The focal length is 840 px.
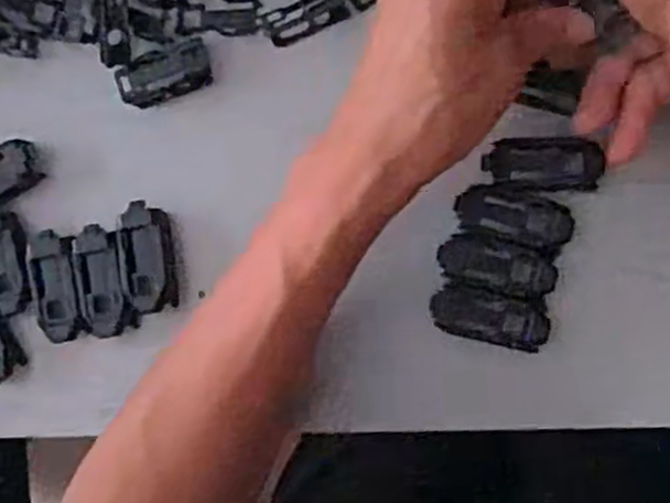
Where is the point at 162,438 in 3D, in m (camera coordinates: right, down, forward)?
(-0.065, 0.070, 0.318)

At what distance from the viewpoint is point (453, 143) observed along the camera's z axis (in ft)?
1.009

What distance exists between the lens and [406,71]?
295 mm

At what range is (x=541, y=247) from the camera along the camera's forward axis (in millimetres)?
358

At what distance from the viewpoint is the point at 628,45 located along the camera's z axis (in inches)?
13.05

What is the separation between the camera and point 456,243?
1.196 ft

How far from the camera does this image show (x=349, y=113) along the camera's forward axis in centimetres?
31.0

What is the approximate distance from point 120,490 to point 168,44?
0.199 metres

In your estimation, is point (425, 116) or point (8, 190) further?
point (8, 190)

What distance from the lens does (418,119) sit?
11.66 inches

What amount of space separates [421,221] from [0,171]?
19.9cm

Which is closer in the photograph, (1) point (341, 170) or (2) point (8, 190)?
(1) point (341, 170)

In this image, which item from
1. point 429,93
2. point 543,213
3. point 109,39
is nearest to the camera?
point 429,93

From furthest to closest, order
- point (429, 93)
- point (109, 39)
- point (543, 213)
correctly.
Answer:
point (109, 39)
point (543, 213)
point (429, 93)

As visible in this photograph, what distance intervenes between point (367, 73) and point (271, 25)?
99mm

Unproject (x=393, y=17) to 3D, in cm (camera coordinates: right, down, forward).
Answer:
(2.1, -8.4, 29.9)

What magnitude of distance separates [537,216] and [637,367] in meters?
0.090

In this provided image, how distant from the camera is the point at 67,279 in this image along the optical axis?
390mm

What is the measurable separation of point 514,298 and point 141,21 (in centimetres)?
21.1

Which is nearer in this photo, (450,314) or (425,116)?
(425,116)

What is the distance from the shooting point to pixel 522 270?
0.359 metres

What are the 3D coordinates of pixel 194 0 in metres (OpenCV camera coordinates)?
(-0.065, -0.117, 0.394)

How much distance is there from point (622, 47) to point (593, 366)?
0.481 feet
